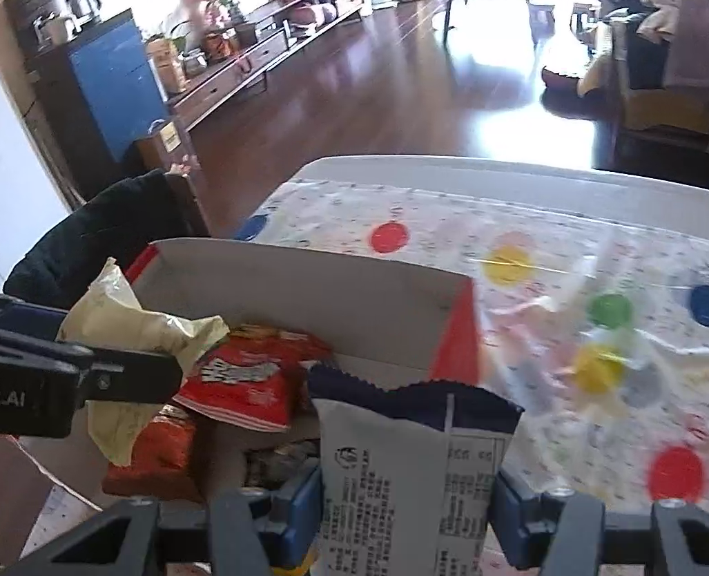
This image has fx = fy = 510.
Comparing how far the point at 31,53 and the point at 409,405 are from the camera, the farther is the point at 31,53.
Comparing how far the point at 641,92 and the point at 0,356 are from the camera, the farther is the point at 641,92.
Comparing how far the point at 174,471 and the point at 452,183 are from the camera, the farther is the point at 452,183.
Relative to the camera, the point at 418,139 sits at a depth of 226.6 centimeters.
